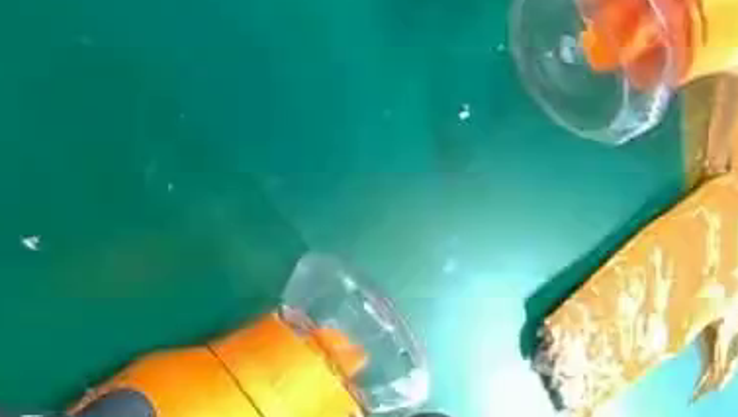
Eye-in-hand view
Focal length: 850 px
- Please give distance of the spot at 455,122 from the spot at 190,408. Use centimetres. Just the number.
= 14
- Is the spot at 455,122 at less than 68 centimetres from the camera? True or false?
= True
- the spot at 415,89 vs the spot at 190,408, which is further away
= spot at 415,89
- Which one is farther, camera-wise: the spot at 459,139 or the spot at 318,380?
= spot at 459,139
- Depth estimate for the spot at 402,143, please. Use centimetres. Just the number.
= 30
- I want to know how far the spot at 482,73 is from the camera. Use centimetres. Just the number.
= 31
